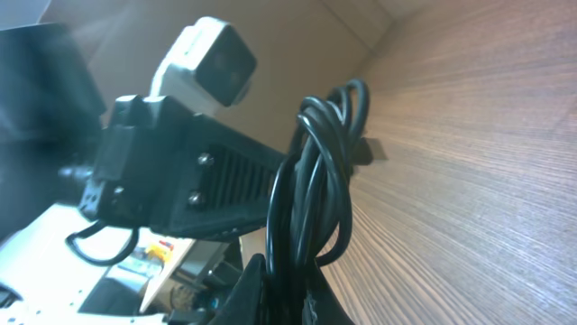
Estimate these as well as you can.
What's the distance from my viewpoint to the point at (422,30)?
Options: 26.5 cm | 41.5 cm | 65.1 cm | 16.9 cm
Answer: 65.1 cm
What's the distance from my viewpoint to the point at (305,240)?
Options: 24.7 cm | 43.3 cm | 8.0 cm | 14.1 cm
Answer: 8.0 cm
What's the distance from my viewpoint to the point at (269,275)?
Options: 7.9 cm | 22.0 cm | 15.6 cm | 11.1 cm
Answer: 7.9 cm
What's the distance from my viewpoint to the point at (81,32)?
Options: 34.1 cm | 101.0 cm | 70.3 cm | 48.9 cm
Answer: 70.3 cm
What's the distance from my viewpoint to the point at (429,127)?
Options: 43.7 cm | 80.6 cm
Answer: 43.7 cm
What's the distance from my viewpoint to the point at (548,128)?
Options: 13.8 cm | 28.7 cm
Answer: 28.7 cm
